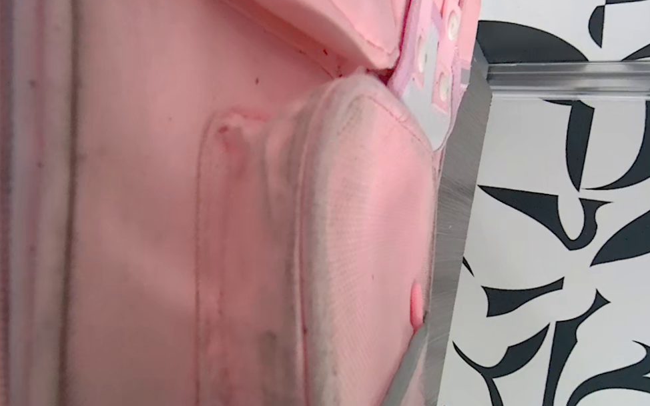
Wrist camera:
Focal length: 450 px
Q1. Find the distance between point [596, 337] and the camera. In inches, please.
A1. 23.7 in.

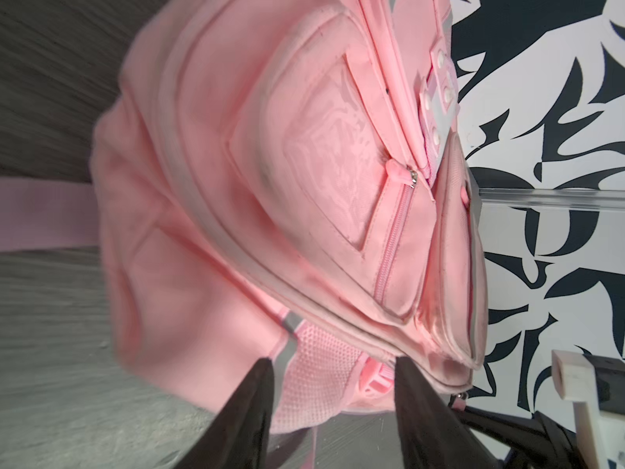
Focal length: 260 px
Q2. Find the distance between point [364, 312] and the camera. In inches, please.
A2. 5.8 in.

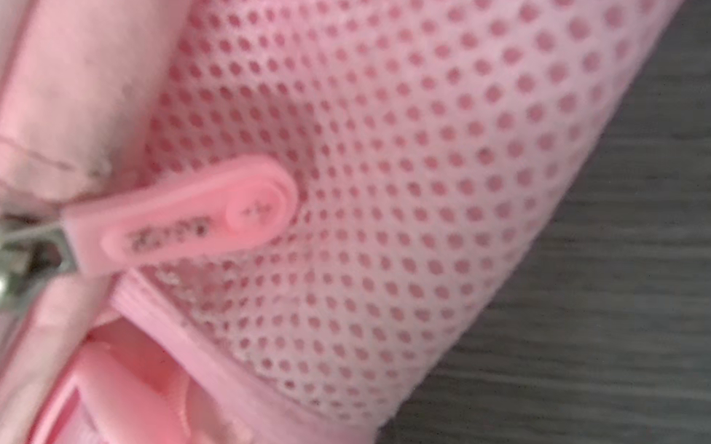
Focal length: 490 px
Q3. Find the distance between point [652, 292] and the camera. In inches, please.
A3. 3.5 in.

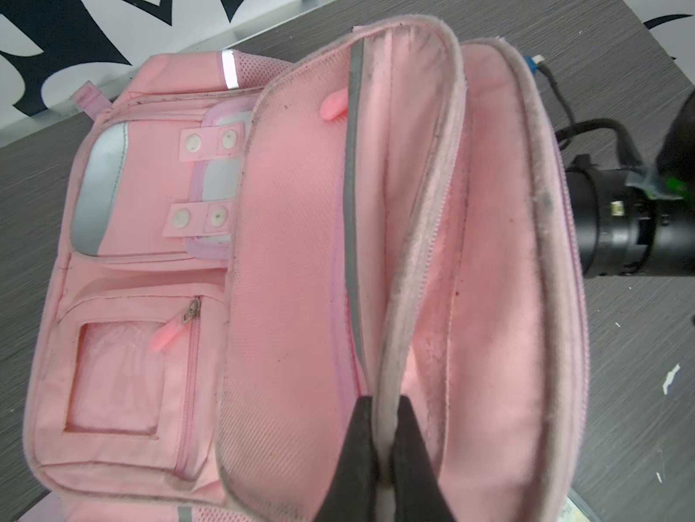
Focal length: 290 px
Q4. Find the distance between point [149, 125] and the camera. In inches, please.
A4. 11.0 in.

